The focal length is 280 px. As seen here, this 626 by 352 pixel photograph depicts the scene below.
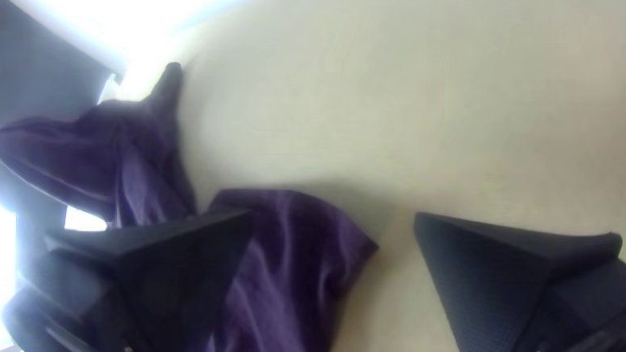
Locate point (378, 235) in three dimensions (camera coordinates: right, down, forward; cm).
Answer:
(3.9, 3.6, 16.1)

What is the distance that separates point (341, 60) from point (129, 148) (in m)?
0.271

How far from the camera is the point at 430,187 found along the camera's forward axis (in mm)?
152

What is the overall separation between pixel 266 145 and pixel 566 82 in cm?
23.4

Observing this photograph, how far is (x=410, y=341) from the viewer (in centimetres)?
13.3

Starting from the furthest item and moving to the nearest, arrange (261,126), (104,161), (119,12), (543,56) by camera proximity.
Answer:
(119,12) > (104,161) > (261,126) > (543,56)

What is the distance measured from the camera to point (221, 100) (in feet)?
0.926

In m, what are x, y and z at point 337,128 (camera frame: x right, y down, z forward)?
(0.017, -0.034, 0.196)

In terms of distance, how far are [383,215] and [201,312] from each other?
0.119 m

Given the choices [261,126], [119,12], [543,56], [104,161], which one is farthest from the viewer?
[119,12]

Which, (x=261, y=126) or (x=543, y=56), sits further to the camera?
(x=261, y=126)

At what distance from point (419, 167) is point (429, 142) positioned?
1.7cm

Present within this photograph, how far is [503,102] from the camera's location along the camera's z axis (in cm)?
13.7

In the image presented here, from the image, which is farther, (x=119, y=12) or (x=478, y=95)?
(x=119, y=12)

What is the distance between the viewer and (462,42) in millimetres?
160

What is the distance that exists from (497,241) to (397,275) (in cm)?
10.2

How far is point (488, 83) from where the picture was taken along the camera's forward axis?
0.145 metres

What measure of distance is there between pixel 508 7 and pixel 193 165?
13.05 inches

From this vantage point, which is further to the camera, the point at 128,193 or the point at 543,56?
the point at 128,193

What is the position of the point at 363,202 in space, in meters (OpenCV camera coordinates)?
(0.032, 0.017, 0.172)

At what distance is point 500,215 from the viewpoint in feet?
0.413

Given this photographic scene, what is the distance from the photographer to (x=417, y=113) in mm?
167

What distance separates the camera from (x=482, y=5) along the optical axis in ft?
0.511
